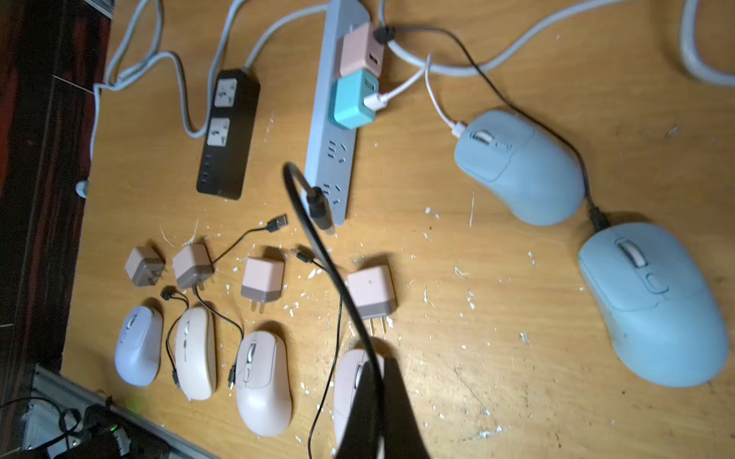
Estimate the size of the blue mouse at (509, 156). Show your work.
True size ≈ 10.9 cm
Edges: (471, 123), (574, 211)
Size in the image = √((574 - 471)² + (211 - 123)²) = 135 px
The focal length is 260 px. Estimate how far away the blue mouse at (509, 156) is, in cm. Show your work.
Depth = focal length · true size / size in the image = 260 · 10.9 / 135 = 21.0 cm
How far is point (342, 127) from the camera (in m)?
0.271
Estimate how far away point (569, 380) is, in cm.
20.8
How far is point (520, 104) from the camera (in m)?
0.238
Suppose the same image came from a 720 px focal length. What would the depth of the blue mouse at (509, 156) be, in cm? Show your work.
Depth = focal length · true size / size in the image = 720 · 10.9 / 135 = 58.1 cm
